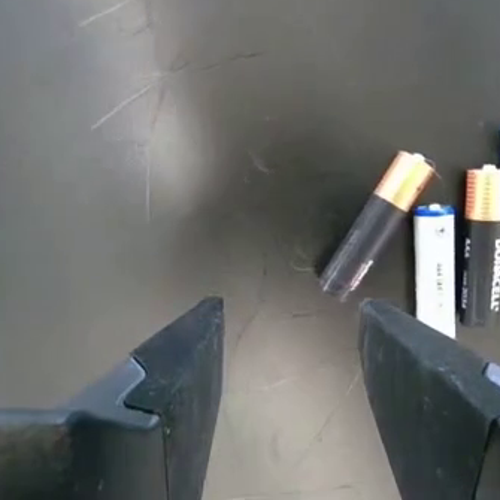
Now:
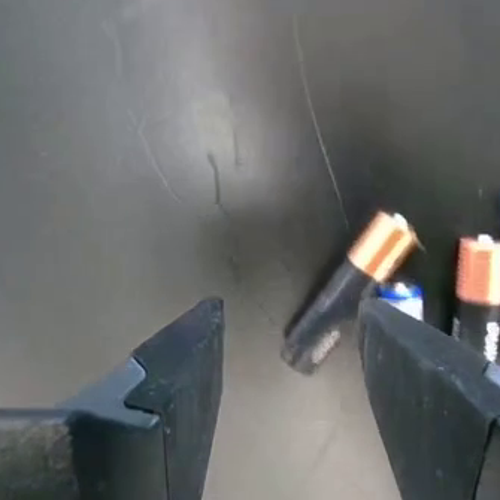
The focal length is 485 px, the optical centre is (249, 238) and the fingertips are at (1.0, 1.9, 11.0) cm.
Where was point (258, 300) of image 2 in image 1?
[285, 244]
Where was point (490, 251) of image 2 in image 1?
[493, 177]
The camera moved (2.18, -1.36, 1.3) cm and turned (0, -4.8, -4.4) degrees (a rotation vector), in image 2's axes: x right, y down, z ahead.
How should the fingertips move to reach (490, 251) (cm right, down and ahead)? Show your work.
Same point in image 1: (493, 177)
Lens distortion: small
Without the rotation = (493, 177) rotated by (0, 4.8, 4.4) degrees = (551, 195)
Shift in x = 551 - 490 = 61 px
Pixels from centre = 551 - 249 = 302 px
Depth = (focal length × move right - pixels from centre × move ahead) / shift = (485 × 2.18 - 302 × 1.3) / 61 = (1057.3 - 392.6) / 61 = 664.7 / 61 = 10.9 cm
Right of the camera = (x - centre x) × depth / focal length = (490 - 249) × 10.9 / 485 = 5.4 cm
Down from the camera = (y - centre y) × depth / focal length = (251 - 238) × 10.9 / 485 = 0.3 cm
From the fingertips = (right, down, depth) - fingertips = (5.4, 0.3, 10.9) - (1.0, 1.9, 11.0) = (4.4, -1.6, -0.1) cm
If I closed now, would that point be between the fingertips? maybe
